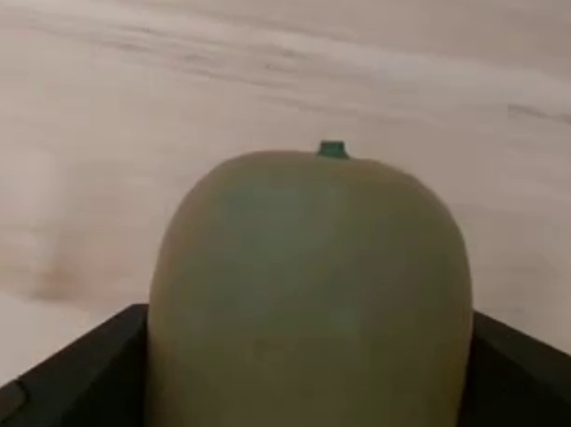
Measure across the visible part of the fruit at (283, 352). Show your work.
Actual span ≈ 4.6 cm
Endpoints: (150, 349), (466, 357)
Span in the image = √((466 − 150)² + (357 − 349)²) = 316 px
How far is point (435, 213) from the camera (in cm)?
9.0
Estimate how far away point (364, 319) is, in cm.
7.9
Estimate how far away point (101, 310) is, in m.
0.18
